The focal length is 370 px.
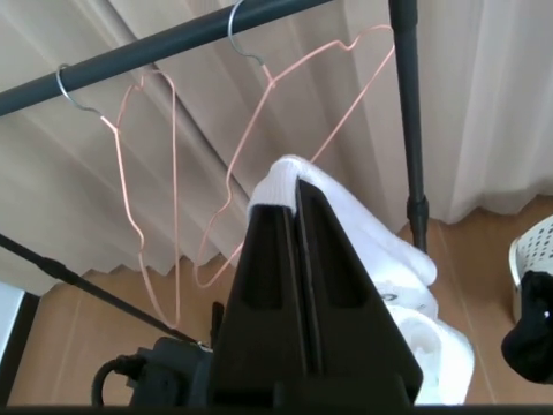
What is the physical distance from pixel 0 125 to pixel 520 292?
1.366m

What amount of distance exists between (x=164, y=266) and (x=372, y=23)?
1.304 m

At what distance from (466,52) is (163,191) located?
89.0cm

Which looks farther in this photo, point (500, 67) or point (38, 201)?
point (38, 201)

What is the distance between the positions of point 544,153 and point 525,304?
481 mm

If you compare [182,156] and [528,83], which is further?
[182,156]

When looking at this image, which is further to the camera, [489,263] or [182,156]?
[489,263]

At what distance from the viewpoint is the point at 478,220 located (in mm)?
1411

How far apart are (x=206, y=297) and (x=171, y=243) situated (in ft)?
0.992

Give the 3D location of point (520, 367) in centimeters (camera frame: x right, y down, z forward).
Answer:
(57.0, 37.4, 88.7)

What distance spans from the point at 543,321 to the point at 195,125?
3.064 ft

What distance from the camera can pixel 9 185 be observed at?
3.741 ft

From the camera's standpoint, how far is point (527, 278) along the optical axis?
2.948 feet

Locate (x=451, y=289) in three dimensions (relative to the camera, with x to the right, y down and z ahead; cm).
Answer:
(60.3, 28.6, 131.1)

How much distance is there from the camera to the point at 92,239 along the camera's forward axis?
1.449 m

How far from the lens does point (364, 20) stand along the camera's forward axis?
75.2cm

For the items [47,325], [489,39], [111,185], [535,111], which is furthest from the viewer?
[47,325]

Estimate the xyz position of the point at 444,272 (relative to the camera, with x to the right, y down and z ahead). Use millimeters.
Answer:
(592, 231, 1341)

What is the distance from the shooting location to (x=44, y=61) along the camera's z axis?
767 millimetres

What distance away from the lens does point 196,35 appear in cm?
32.2

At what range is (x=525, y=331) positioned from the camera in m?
0.863

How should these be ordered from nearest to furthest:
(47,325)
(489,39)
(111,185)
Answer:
(489,39) → (111,185) → (47,325)

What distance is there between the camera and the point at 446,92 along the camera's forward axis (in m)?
0.900
